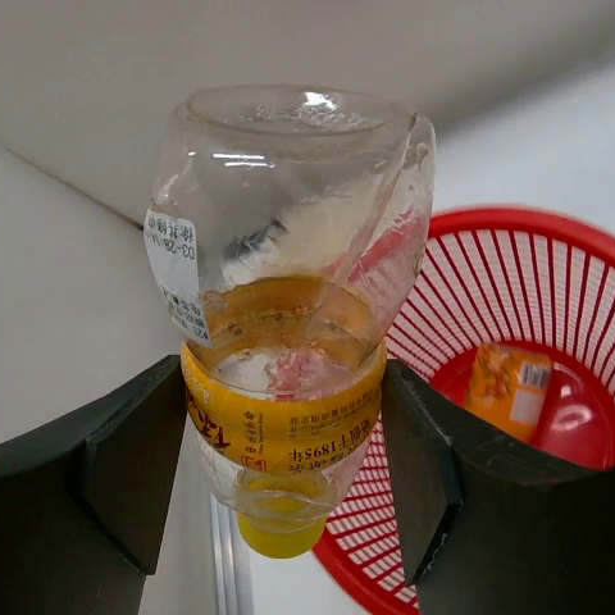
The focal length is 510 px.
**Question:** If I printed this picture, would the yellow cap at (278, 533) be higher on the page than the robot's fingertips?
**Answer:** No.

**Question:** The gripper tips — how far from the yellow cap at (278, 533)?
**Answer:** About 50 mm.

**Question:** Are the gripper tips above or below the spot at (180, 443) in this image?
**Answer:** Above.

